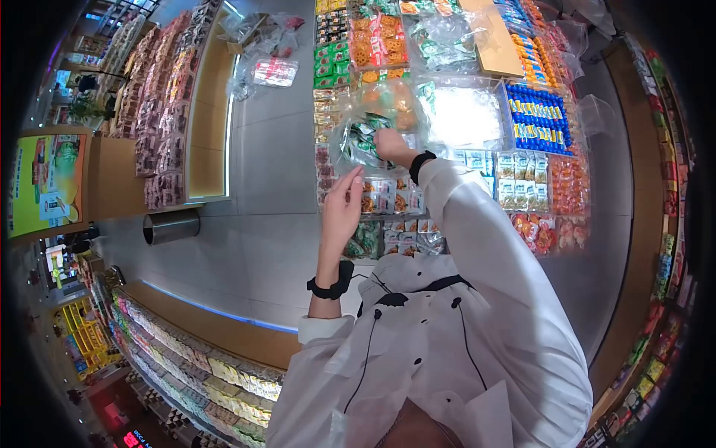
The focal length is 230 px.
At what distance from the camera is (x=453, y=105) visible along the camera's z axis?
592 millimetres

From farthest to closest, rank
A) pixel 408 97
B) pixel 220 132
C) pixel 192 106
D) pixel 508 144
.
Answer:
pixel 220 132
pixel 192 106
pixel 408 97
pixel 508 144

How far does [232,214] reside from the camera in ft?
6.222

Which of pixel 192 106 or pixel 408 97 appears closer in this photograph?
pixel 408 97

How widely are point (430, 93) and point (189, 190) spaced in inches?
64.17

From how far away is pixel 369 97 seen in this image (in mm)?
696

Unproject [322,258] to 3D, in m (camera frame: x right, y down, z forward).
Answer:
(-0.060, 0.063, 0.408)

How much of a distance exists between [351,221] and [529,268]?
0.932 feet

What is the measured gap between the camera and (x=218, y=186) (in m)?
1.659

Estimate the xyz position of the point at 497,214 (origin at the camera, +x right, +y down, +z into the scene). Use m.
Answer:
(0.181, -0.012, 0.250)

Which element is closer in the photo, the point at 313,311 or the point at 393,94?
the point at 313,311

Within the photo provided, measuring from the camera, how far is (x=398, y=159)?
17.27 inches

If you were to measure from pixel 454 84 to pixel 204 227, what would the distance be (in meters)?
2.413

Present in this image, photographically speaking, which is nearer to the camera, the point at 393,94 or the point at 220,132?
the point at 393,94

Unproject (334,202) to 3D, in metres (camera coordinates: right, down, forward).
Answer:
(-0.036, -0.036, 0.389)

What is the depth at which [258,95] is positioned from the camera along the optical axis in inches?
64.20

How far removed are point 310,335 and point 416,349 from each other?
224 mm

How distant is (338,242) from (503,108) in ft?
2.027

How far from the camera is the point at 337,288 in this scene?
0.427 m

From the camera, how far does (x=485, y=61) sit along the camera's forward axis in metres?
0.429

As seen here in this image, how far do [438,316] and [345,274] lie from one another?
7.84 inches

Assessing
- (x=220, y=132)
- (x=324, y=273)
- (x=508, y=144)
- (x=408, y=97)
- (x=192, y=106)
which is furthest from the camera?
(x=220, y=132)

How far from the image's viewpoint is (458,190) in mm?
302
